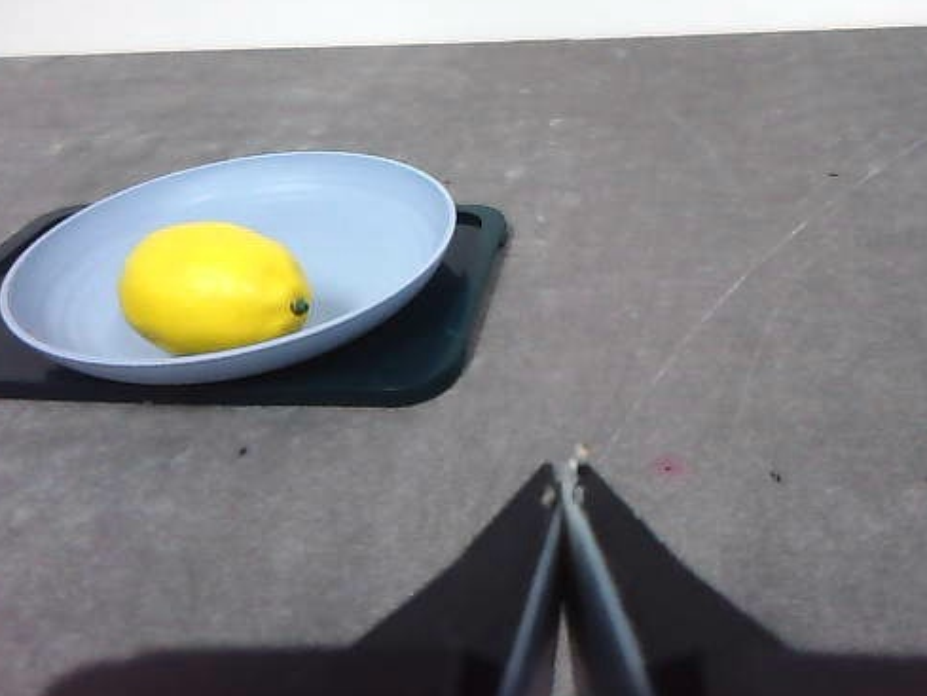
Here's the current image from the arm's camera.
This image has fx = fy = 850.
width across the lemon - 69 millimeters
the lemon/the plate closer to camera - The lemon
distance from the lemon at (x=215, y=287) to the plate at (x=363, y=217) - 132 millimeters
